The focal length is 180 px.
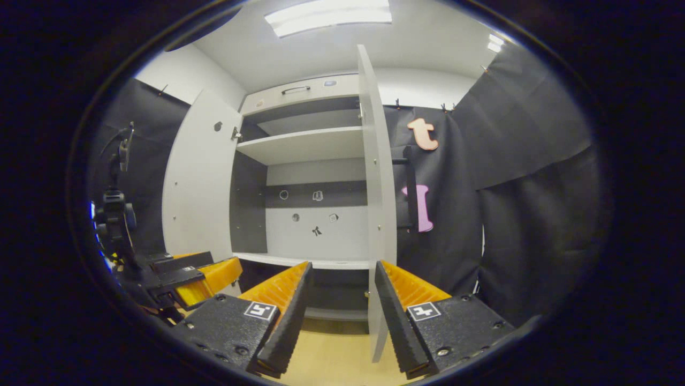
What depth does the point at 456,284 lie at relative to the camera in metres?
0.829

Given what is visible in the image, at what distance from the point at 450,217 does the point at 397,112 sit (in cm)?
86.8

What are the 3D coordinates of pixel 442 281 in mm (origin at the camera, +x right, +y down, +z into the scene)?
(646, 624, 853)

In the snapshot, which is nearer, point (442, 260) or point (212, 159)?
point (212, 159)

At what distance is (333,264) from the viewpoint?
470 mm

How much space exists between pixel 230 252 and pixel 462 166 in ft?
4.339

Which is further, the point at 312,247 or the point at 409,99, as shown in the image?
the point at 409,99

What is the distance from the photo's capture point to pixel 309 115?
60.1 centimetres

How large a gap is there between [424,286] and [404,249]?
91.9 centimetres

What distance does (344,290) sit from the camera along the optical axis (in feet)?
2.206

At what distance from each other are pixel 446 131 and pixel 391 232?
3.891 ft

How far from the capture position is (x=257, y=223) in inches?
27.50

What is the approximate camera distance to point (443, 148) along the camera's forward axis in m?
0.952

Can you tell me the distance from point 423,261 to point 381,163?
3.126 ft

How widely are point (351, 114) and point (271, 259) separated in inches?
25.75

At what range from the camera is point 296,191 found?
779mm

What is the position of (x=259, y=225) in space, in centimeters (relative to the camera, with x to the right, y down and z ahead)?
(-38.6, 14.7, 70.8)

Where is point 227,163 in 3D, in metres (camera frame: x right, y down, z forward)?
(-0.398, -0.131, 0.481)

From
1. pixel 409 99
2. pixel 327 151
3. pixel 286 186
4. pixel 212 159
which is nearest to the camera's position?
pixel 212 159

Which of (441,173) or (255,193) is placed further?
(441,173)

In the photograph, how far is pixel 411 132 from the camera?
0.989 m

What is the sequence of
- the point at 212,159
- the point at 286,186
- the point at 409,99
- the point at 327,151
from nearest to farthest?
the point at 212,159
the point at 327,151
the point at 286,186
the point at 409,99

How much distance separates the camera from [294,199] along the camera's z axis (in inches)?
30.55
